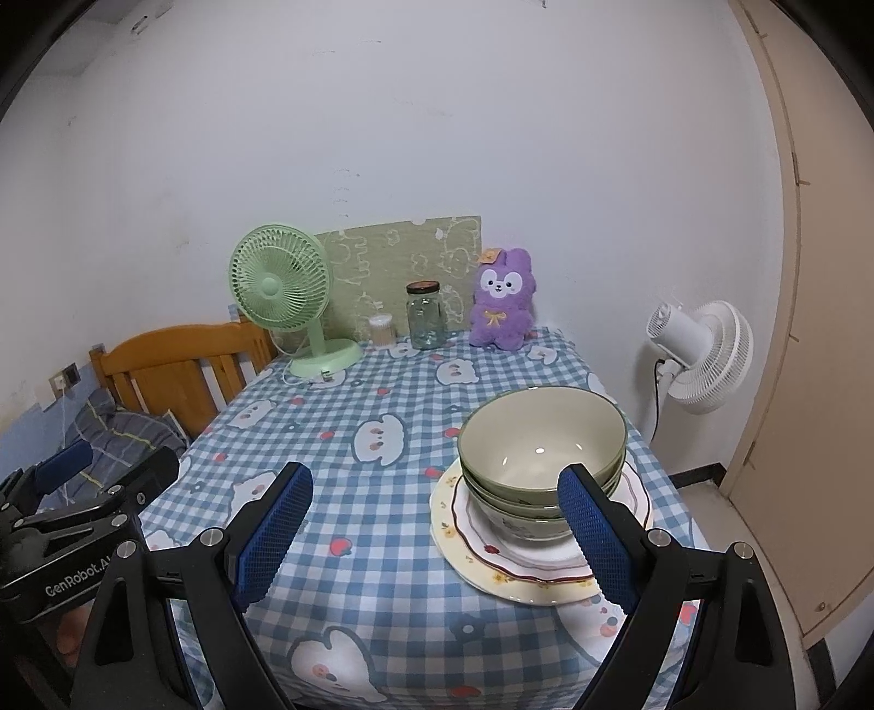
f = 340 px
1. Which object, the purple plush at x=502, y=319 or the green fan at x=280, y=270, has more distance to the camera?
The purple plush.
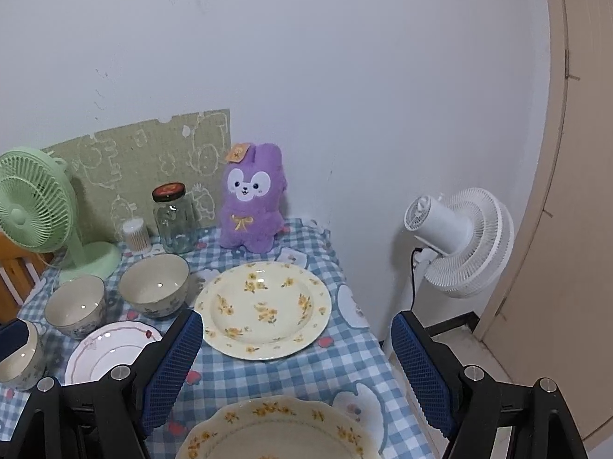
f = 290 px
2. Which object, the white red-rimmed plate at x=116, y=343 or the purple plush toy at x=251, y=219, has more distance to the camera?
The purple plush toy.
